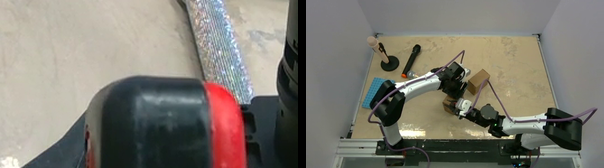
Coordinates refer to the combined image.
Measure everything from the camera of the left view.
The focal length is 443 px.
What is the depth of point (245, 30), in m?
0.500
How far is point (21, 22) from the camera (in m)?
0.413
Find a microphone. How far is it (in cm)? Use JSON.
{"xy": [215, 38], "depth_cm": 42.0}
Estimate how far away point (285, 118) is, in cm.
17.9
